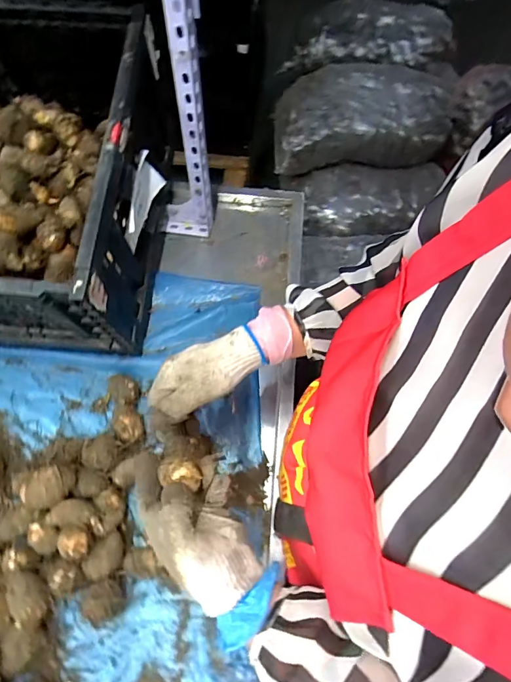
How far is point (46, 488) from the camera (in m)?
0.478
